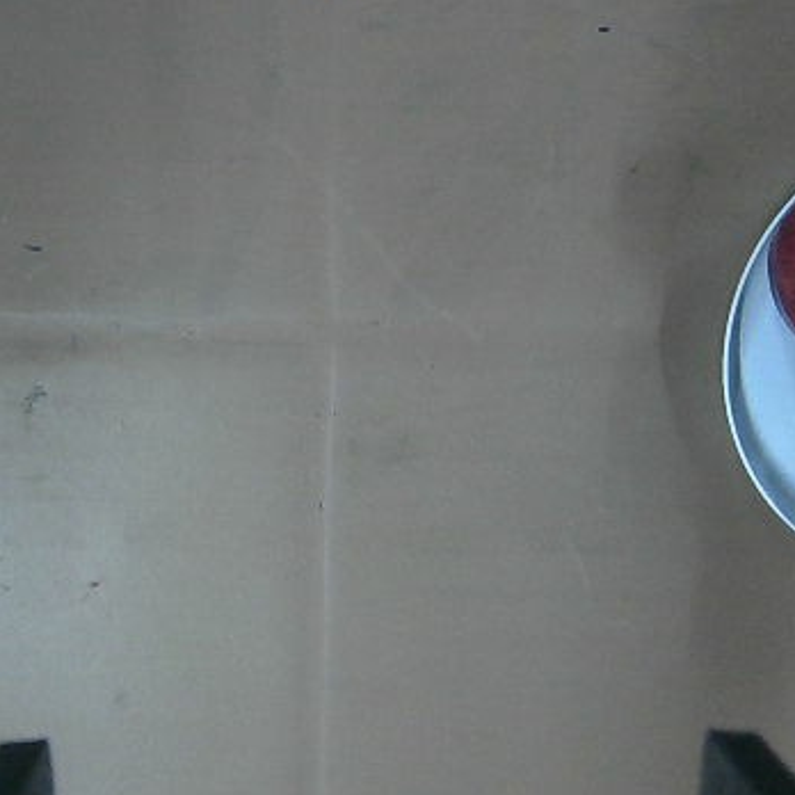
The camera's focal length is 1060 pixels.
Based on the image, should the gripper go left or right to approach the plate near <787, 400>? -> Right.
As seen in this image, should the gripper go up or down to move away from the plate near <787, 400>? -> Down.
